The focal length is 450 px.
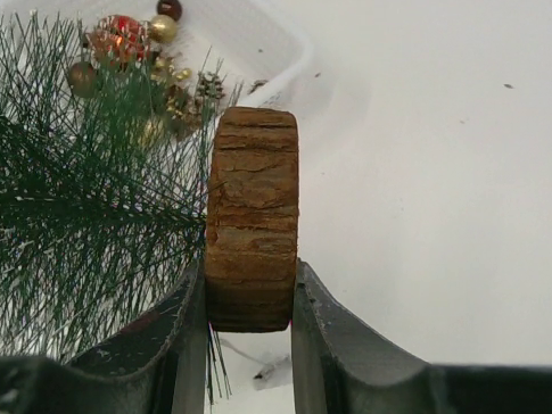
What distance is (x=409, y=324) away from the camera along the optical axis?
1.469ft

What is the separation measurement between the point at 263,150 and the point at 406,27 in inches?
22.77

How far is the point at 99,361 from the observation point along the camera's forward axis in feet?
0.23

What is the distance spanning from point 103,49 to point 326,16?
313 mm

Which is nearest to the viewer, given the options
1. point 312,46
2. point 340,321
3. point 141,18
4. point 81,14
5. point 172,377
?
point 172,377

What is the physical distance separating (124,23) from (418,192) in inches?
16.33

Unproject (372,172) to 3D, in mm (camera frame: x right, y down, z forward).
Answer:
(113, -41, 528)

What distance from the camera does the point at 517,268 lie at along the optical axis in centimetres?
46.9

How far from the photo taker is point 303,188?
0.52 meters

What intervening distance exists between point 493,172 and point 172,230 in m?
0.46

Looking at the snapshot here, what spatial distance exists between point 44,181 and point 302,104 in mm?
456

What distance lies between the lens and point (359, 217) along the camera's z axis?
0.50 metres

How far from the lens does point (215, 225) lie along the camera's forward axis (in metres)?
0.12

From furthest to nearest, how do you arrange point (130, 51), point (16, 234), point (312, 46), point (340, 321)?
1. point (130, 51)
2. point (312, 46)
3. point (16, 234)
4. point (340, 321)

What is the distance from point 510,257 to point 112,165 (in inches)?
17.59

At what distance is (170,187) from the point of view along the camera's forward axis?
0.541ft

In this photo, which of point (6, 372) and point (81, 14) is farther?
point (81, 14)

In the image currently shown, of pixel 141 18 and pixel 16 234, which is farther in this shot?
pixel 141 18

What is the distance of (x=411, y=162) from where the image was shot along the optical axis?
532 millimetres

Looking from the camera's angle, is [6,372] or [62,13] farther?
[62,13]

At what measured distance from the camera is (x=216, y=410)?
0.42 meters

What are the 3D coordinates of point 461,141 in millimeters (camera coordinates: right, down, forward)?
(223, -79, 541)

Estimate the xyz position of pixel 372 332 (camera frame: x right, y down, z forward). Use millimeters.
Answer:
(19, 25, 90)
